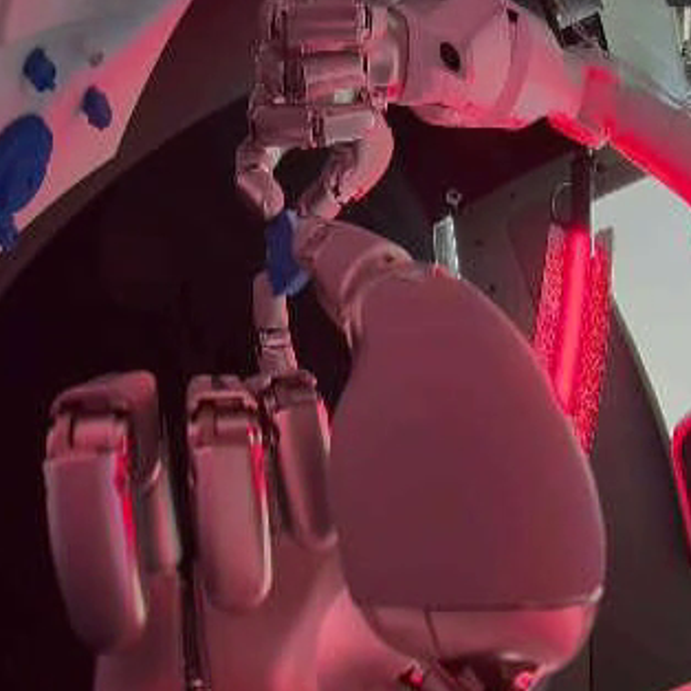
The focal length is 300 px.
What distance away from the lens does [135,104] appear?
21.6 cm

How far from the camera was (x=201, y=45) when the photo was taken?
237 millimetres

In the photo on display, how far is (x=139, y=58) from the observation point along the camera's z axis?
16.5cm

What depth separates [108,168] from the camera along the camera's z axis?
26.5 centimetres

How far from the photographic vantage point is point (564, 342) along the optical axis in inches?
18.74

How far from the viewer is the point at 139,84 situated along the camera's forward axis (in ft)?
0.639
